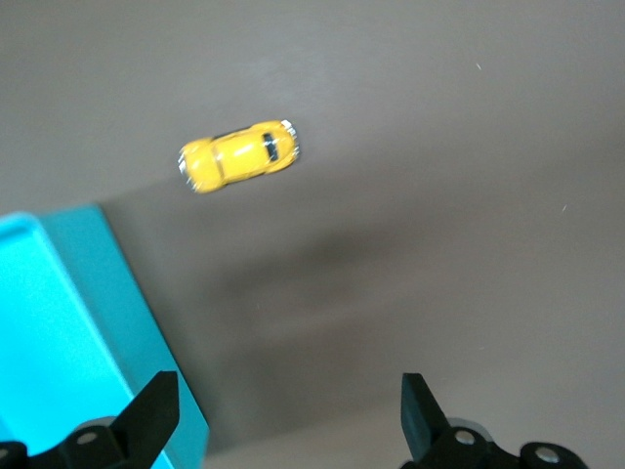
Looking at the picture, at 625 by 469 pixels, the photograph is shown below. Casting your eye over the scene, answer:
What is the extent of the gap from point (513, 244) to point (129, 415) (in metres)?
0.407

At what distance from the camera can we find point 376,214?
0.397 m

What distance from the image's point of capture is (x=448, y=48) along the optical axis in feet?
1.162

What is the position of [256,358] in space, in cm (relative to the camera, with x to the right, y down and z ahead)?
(-6.9, 13.9, 44.0)

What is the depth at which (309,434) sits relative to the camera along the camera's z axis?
47.5 cm

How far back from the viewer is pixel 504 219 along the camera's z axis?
0.404m

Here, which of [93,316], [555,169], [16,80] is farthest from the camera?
[555,169]

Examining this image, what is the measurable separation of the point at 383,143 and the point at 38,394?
1.595 ft

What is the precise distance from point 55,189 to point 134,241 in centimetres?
9.1

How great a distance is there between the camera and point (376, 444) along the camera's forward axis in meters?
0.483

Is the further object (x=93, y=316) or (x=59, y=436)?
(x=59, y=436)

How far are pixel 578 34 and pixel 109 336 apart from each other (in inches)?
20.06

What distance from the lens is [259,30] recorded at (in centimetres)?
34.4

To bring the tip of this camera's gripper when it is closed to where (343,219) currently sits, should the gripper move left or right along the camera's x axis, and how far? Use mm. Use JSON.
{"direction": "right", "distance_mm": 39}

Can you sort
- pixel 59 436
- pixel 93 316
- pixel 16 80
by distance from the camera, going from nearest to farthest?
pixel 93 316 → pixel 16 80 → pixel 59 436

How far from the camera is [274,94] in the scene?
0.361m

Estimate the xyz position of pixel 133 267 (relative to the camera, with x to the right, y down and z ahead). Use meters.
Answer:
(-0.195, 0.030, 0.403)

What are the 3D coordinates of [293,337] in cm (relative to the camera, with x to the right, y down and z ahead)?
(-2.5, 11.3, 43.5)

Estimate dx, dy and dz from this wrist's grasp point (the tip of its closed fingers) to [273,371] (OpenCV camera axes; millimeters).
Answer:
(-39, 95, 282)

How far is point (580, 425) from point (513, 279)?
23.9 cm

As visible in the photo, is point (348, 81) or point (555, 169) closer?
point (348, 81)

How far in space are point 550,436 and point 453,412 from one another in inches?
5.50

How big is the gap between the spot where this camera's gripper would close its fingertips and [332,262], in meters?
0.250

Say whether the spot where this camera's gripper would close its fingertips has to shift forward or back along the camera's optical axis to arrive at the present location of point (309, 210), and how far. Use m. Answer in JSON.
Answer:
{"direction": "forward", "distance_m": 0.230}

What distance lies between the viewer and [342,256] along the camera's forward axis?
40.9cm

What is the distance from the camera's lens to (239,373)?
1.462 feet

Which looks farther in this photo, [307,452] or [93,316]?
[307,452]
